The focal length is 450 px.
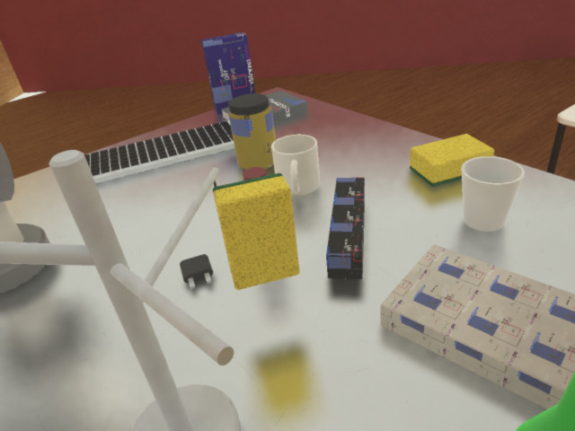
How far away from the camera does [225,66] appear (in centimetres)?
105.4

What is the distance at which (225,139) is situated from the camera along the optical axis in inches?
36.76

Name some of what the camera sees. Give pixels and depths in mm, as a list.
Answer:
- box [228, 68]: 1059 mm
- book [488, 322]: 447 mm
- sponge [258, 230]: 433 mm
- jar [252, 130]: 787 mm

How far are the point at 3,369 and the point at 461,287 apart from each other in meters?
0.522

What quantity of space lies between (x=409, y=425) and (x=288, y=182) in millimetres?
429

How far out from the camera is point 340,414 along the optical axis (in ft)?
1.369

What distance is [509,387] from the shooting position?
41.7cm

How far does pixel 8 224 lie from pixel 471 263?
2.019ft

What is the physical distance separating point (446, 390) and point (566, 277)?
227mm

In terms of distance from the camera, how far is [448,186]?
2.376 ft

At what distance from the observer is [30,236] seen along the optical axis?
2.187ft

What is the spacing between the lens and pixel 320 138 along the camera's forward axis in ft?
3.044

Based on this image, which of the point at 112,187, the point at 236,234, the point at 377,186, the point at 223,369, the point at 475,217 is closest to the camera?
the point at 236,234

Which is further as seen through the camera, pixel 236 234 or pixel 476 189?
pixel 476 189

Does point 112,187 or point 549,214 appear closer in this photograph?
point 549,214

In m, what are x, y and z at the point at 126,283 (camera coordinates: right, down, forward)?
(-0.097, 0.041, 0.268)

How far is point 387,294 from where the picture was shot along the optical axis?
53.9cm

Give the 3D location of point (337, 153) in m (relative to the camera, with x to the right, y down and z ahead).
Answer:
(0.096, -0.119, 0.862)
